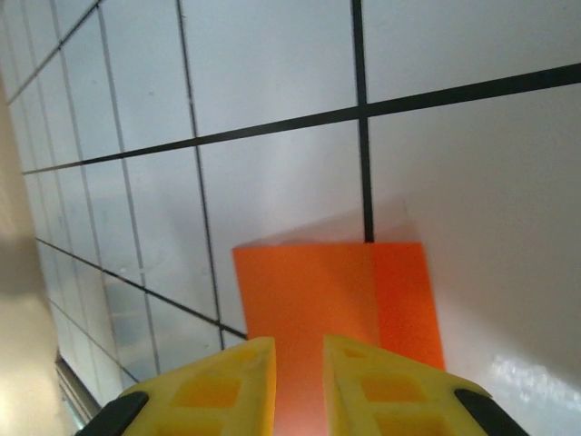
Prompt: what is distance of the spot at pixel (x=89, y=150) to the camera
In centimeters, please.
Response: 30.3 cm

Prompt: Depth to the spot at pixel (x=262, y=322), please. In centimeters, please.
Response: 17.0 cm

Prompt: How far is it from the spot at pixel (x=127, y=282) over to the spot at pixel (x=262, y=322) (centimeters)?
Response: 17.3 cm

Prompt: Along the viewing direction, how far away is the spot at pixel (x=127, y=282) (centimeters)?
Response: 29.4 cm

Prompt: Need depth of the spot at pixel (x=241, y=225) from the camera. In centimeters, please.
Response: 16.8 cm

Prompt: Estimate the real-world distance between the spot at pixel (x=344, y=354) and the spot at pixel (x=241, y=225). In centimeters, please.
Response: 10.0 cm

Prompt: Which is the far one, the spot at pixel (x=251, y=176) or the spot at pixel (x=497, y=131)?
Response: the spot at pixel (x=251, y=176)

